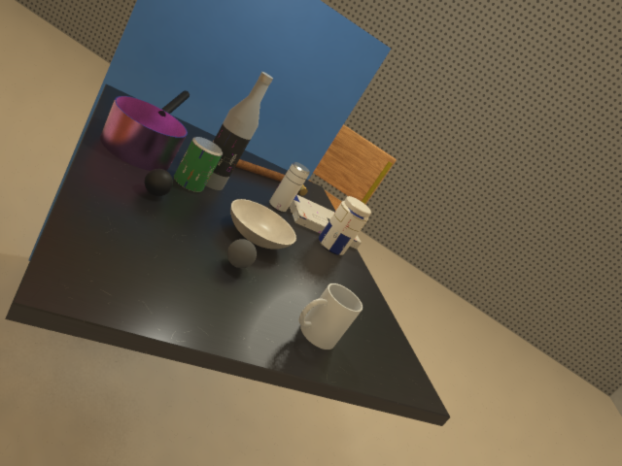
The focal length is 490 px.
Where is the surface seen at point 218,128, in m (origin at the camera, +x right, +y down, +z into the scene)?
(-0.326, -0.366, 1.735)

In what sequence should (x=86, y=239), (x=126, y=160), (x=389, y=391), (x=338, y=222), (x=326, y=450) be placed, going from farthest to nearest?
(x=326, y=450) > (x=338, y=222) > (x=126, y=160) > (x=389, y=391) > (x=86, y=239)

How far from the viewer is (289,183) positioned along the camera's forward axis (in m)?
1.30

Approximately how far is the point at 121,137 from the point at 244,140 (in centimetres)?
27.4

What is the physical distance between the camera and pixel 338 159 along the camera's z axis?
2.92m

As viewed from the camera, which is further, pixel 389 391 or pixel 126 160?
pixel 126 160

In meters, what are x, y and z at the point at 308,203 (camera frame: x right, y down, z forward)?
(-0.007, -0.087, 1.452)

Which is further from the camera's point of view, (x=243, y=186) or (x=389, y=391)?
(x=243, y=186)

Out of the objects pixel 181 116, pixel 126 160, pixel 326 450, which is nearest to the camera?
pixel 126 160

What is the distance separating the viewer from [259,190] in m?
1.39

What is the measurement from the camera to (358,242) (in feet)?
4.65

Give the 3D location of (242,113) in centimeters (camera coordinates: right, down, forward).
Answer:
(-15.9, -27.9, 115.1)

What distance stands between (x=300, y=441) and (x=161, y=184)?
48.47 inches

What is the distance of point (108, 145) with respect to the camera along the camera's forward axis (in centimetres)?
108.2

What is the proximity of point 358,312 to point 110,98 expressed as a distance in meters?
0.94

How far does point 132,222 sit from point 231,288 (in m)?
0.22

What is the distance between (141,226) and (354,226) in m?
0.56

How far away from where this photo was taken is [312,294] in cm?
105.0

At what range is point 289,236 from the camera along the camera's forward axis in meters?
1.16

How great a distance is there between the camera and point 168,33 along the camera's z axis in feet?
5.06

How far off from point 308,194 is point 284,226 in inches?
17.38

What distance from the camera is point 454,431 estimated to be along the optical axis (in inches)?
96.84
